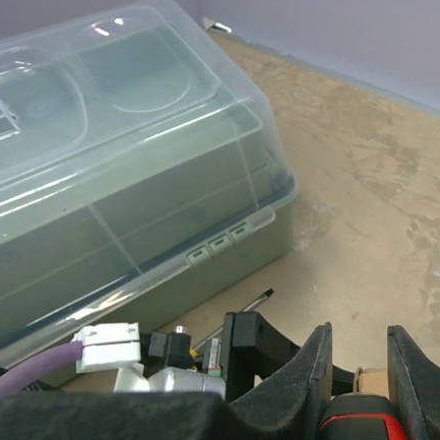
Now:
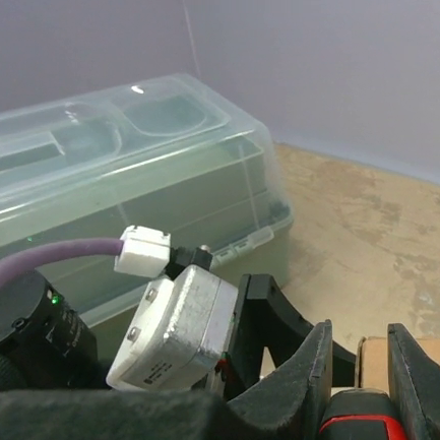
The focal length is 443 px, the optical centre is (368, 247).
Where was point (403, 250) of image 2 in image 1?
[419, 211]
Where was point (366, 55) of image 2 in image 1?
out of view
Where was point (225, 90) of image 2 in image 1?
out of view
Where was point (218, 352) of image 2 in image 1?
moved
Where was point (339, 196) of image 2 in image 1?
[351, 136]
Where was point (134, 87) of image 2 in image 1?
[98, 27]
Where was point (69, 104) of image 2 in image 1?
[17, 49]
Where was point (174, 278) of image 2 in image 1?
moved
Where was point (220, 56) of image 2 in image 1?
out of view
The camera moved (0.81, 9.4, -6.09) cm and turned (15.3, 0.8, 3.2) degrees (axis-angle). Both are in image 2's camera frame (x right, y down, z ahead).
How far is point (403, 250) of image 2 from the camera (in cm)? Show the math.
Same point in image 1: (419, 211)
Lens distortion: small
Without the rotation = (419, 211) rotated by (-15.3, -0.8, -3.2) degrees = (415, 328)
Disparity in y = 328 - 250 = 78 px
Pixels from centre = 328 - 247 = 81 px
Depth = (focal length * move down - pixels from centre * move ahead) / disparity = (443 * 9.4 - 81 * (-6.09)) / 78 = (4164.2 - (-493.29)) / 78 = 4657.49 / 78 = 59.7 cm
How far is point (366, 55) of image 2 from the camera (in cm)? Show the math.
Same point in image 1: out of view, so can't triangulate
Depth ≈ 68.1 cm
